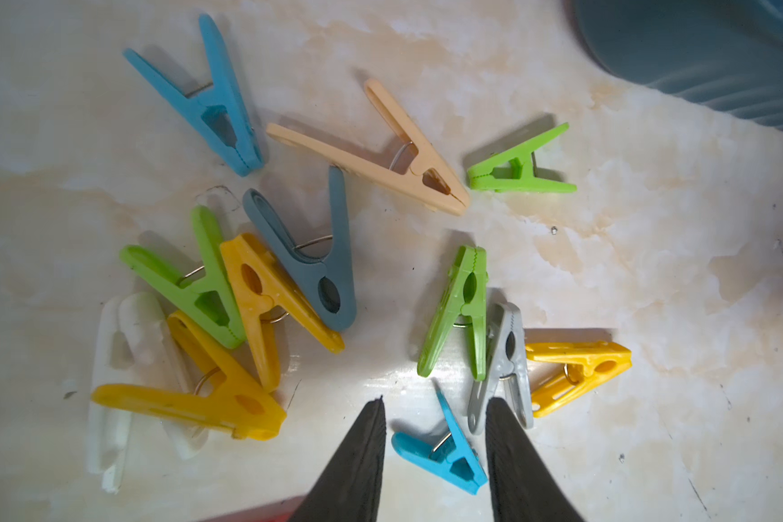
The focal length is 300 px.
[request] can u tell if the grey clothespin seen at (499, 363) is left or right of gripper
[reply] Right.
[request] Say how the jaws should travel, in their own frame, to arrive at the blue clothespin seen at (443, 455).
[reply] Right 0 inches, down 2 inches and forward 1 inch.
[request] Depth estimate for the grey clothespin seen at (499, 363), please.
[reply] 5 inches.
